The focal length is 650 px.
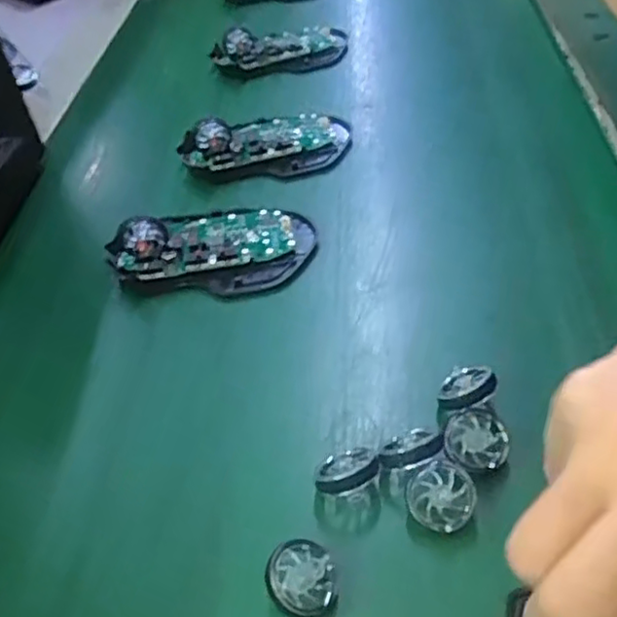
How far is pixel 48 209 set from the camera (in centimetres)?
49.4

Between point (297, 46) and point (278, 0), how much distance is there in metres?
0.143

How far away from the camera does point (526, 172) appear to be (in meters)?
0.452

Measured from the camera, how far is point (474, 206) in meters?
0.457

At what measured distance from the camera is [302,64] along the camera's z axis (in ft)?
1.842

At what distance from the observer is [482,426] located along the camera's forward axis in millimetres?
264

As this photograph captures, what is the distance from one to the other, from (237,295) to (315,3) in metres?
0.452

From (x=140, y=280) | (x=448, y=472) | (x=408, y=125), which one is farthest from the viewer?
(x=408, y=125)

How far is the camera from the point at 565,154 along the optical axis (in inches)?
17.64

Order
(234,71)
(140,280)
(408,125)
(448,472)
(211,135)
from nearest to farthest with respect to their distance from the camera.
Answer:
(448,472) → (140,280) → (211,135) → (408,125) → (234,71)

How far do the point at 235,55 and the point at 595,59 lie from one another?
296mm

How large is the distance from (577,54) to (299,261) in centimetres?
33.7

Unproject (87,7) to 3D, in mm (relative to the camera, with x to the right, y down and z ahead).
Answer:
(-258, -351, 764)

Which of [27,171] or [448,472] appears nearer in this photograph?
[448,472]

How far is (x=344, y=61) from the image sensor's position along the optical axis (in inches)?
22.21

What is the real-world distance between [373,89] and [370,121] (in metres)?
0.048

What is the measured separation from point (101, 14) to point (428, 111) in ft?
1.462

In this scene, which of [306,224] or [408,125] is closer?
[306,224]

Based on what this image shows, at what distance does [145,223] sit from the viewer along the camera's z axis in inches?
14.34

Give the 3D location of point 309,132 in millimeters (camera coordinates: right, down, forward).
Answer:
(1, -124, 464)

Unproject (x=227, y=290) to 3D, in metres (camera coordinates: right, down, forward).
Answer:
(-0.045, -0.010, 0.360)

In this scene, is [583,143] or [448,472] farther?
[583,143]

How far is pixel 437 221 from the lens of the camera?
1.494ft
